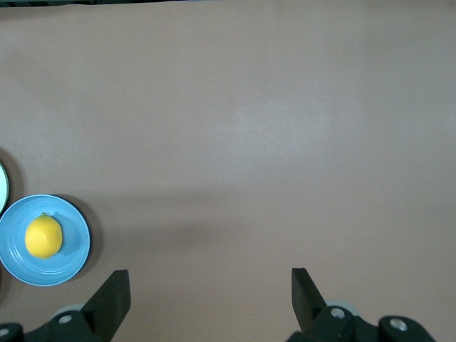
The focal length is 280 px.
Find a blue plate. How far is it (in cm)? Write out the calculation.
Pixel: (53, 271)
Opposite edges: (44, 194), (44, 286)
Span in the image = 286 - 194 = 92 px
Actual span ~ 19.8 cm
Depth = focal length * actual span / span in the image = 280 * 19.8 / 92 = 60.3 cm
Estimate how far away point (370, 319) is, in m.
0.62
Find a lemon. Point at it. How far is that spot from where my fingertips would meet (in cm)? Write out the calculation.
Where the fingertips would meet: pixel (211, 272), depth ~ 16.4 cm
Lemon: pixel (43, 233), depth ~ 54.9 cm
Forward = object depth - fingertip depth = 54.9 - 16.4 = 38.5 cm
Right of the fingertips ~ -36.2 cm
Down from the fingertips ~ 6.3 cm
Straight-line distance = sqrt(forward**2 + right**2 + down**2) = sqrt(38.5**2 + (-36.2)**2 + 6.3**2) = 53.2 cm
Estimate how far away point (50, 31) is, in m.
0.59
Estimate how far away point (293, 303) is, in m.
0.14
